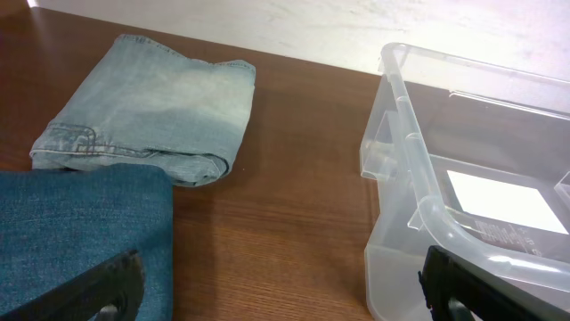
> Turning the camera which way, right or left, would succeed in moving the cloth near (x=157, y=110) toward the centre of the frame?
left
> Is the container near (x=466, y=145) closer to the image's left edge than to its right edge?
no
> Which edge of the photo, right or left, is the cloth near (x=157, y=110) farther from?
right
